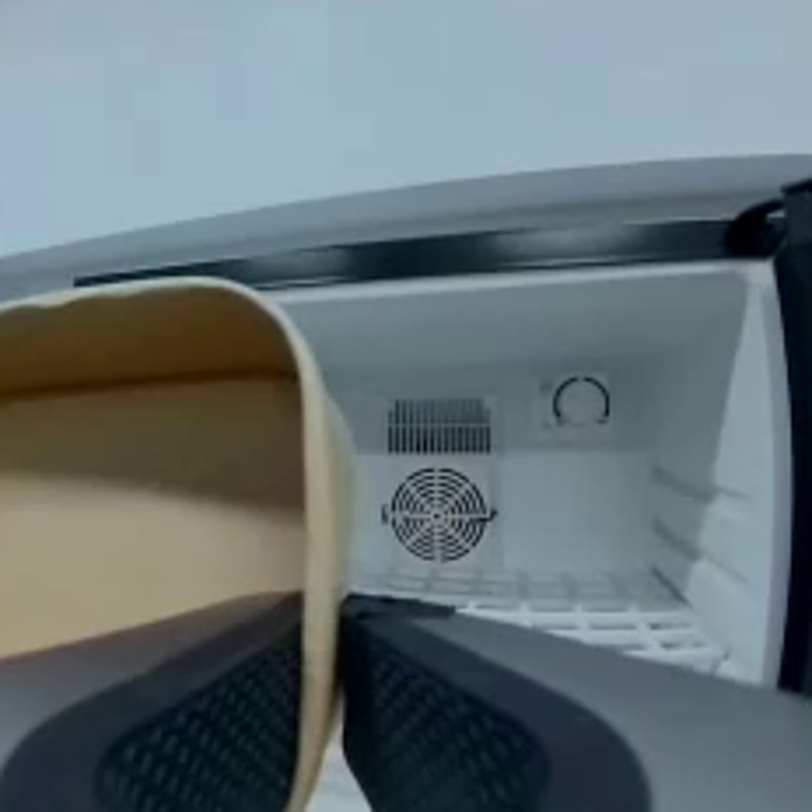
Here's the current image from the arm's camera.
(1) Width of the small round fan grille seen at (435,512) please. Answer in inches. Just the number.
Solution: 3
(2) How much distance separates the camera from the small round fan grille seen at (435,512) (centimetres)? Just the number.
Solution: 44
